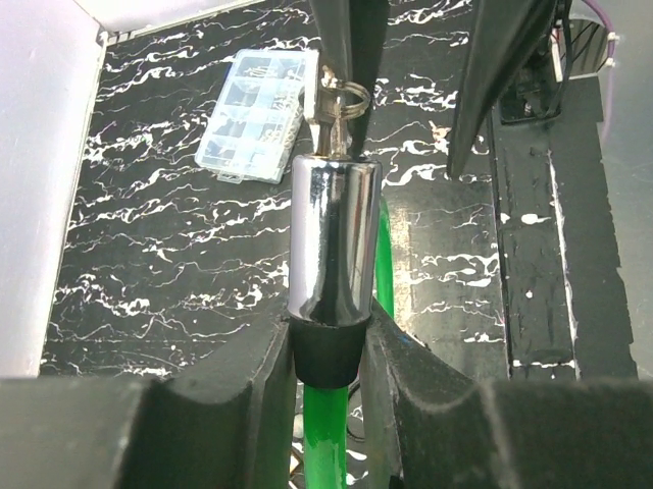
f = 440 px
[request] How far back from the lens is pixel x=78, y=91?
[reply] 85.4 cm
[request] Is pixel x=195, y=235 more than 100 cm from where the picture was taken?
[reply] nope
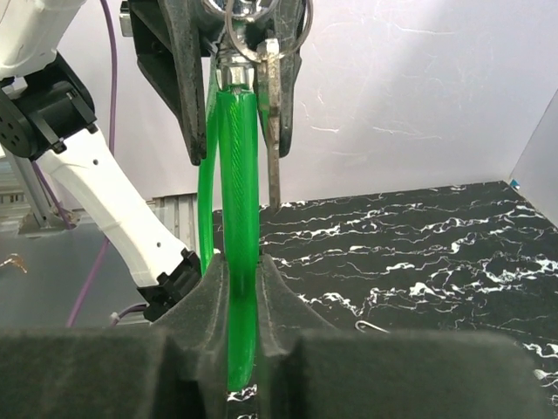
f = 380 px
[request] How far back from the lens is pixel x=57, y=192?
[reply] 70.8 cm
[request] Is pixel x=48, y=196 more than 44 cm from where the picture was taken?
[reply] yep
